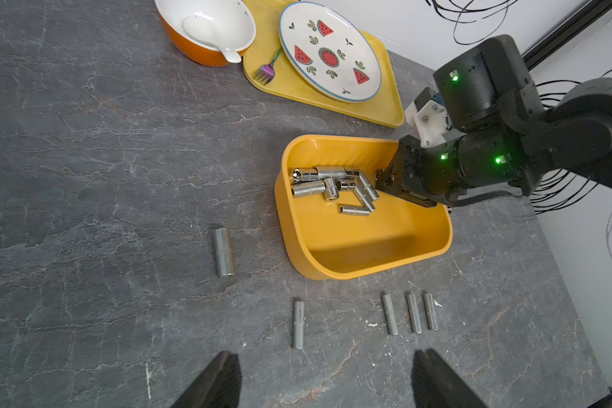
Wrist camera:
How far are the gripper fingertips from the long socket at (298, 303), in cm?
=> Approximately 22.9 centimetres.
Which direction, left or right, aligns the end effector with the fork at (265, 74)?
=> Left.
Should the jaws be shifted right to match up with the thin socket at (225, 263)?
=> No.
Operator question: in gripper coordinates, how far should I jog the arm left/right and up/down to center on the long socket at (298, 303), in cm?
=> Left 2.9 centimetres and down 14.8 centimetres.
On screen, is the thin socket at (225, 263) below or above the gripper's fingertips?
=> Above.
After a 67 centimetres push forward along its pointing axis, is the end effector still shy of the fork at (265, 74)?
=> No.
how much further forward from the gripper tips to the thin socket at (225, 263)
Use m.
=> Approximately 0.171 metres.
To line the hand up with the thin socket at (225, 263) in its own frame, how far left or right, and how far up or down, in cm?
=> Left 10.2 centimetres and down 9.5 centimetres.
